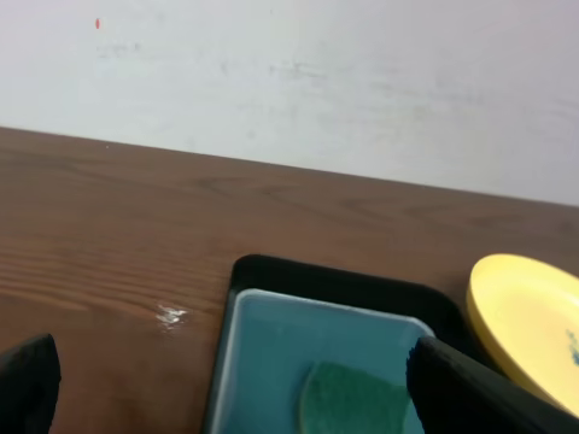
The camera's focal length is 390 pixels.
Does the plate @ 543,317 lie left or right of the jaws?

right

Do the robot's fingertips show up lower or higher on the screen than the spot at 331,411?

higher

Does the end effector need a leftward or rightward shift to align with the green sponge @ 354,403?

right

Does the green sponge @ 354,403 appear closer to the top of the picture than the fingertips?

no

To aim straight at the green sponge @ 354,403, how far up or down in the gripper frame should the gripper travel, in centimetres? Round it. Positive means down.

14

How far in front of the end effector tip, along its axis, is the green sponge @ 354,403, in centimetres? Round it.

10

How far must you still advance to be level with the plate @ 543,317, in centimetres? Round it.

21

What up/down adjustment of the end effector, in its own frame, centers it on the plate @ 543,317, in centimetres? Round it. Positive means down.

17

